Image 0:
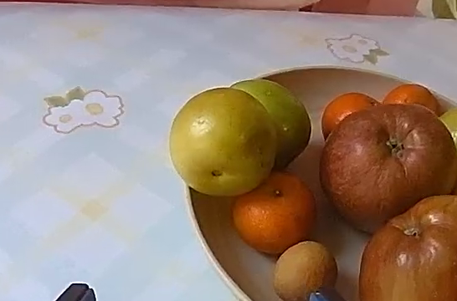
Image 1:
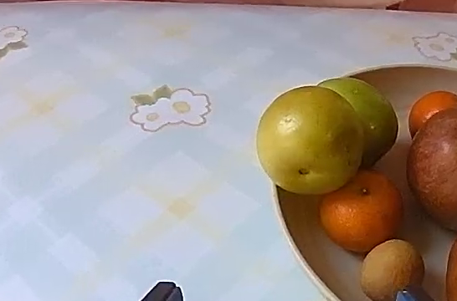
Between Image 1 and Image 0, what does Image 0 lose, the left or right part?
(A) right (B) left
(B)
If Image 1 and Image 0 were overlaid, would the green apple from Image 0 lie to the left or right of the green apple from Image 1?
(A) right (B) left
(B)
